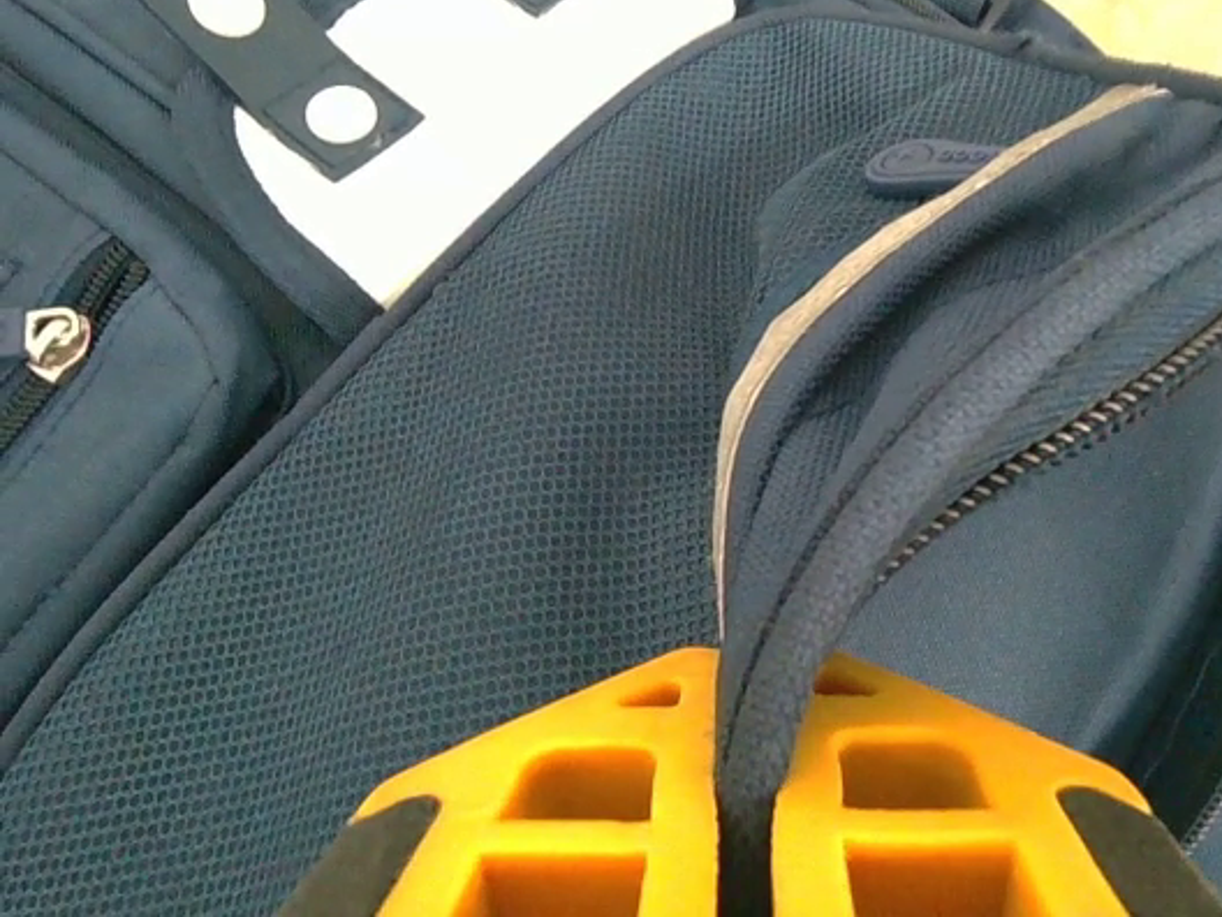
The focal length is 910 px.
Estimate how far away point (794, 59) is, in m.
0.179
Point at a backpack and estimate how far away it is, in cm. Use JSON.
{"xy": [572, 246], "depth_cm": 16.3}
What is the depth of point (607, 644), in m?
0.130
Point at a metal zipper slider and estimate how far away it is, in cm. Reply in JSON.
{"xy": [38, 327], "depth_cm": 16.4}
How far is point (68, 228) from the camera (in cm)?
17.3
